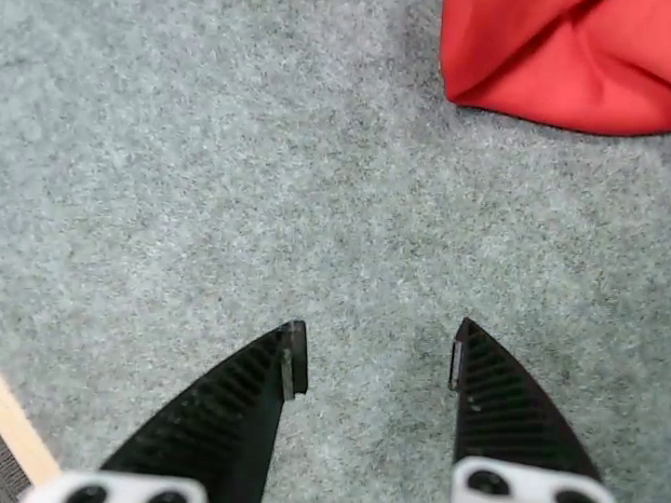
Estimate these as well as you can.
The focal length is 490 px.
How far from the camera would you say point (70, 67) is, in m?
around 0.191m
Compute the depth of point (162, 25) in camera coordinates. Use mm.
around 189mm
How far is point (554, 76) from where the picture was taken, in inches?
around 6.8in
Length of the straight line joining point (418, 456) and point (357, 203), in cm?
around 9.7cm
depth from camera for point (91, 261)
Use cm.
around 19.2cm
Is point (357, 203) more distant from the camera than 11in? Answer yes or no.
no
